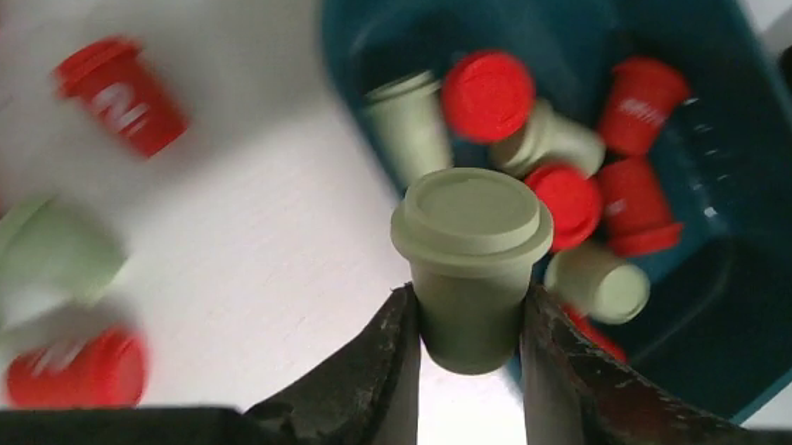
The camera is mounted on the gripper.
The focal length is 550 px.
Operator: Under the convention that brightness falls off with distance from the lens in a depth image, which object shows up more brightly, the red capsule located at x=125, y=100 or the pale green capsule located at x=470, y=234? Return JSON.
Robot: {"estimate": "the pale green capsule"}
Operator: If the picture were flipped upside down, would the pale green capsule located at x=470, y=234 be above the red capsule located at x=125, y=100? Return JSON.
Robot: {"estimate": "yes"}
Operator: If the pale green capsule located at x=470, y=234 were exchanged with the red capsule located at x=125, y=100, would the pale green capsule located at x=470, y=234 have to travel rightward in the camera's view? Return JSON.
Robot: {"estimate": "no"}
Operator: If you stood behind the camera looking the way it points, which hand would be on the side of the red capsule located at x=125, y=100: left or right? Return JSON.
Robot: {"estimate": "left"}
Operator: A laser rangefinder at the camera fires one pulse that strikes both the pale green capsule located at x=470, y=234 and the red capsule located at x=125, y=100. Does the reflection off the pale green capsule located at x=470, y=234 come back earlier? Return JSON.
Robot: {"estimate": "yes"}
